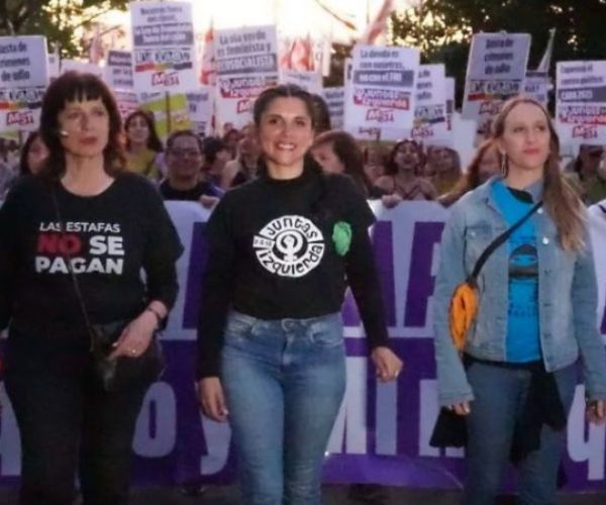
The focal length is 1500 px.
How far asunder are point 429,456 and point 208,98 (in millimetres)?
9691

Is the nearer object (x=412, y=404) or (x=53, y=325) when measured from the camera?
(x=53, y=325)

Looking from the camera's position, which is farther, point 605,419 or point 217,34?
point 217,34

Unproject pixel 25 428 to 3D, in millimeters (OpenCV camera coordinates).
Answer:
(-873, 555, 4738)

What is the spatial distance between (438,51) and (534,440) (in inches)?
1372

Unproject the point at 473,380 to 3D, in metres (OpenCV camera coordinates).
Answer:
(0.56, 0.42, 4.93)

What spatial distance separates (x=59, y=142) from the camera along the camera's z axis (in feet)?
16.3

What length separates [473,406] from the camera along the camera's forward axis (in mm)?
4922

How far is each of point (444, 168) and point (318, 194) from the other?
758cm

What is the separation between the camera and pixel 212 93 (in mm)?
16797

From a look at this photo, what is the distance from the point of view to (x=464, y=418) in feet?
16.5

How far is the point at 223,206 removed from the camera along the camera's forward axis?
4824 mm

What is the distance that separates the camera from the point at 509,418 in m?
4.91

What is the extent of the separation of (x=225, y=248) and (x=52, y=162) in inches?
26.1

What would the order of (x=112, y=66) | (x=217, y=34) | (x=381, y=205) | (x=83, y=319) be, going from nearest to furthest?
(x=83, y=319) → (x=381, y=205) → (x=217, y=34) → (x=112, y=66)

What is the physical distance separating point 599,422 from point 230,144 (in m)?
8.14

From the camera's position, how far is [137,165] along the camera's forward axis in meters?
10.7

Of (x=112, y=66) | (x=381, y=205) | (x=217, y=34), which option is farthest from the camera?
(x=112, y=66)

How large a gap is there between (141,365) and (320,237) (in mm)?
711

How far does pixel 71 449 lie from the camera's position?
476cm

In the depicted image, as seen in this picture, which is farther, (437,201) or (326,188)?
(437,201)

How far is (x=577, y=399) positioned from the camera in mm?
6582

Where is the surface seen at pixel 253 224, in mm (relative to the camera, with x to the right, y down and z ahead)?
(-157, -87, 4734)
